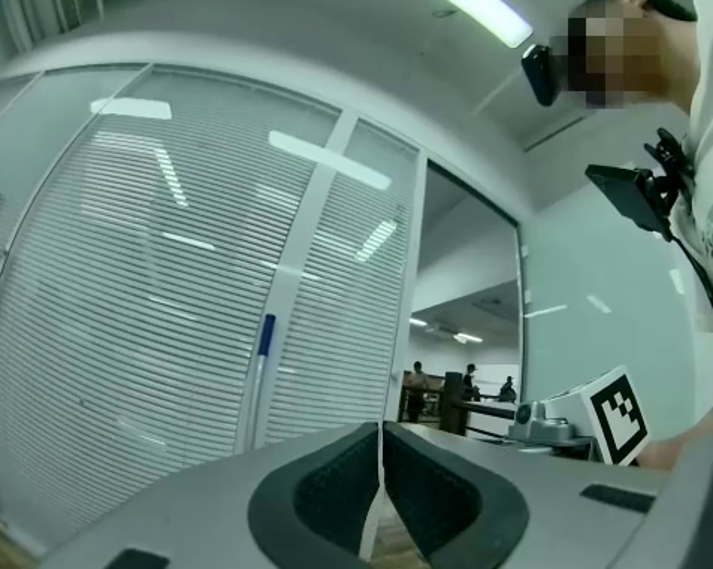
Question: The handle at (x=266, y=336) and pixel (x=528, y=339): distance in millimetres? Roughly is fine. Answer in JSON.
Answer: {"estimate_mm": 1492}

Question: Which would the camera see as farther away: the handle at (x=266, y=336) or pixel (x=401, y=208)? Answer in JSON.
Answer: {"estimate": "pixel (x=401, y=208)"}

Question: Give me the direct distance from pixel (x=244, y=121) to pixel (x=522, y=353). (in millimetres) Roughly is fine. Answer in JSON.
Answer: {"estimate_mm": 2013}

Question: Which one is more distant from the lens: pixel (x=244, y=121) or pixel (x=522, y=353)? Answer in JSON.
Answer: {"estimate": "pixel (x=522, y=353)"}

Question: Depth estimate for pixel (x=523, y=317), please. (in millimetres) Roughly is fine. Answer in JSON.
Answer: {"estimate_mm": 1270}

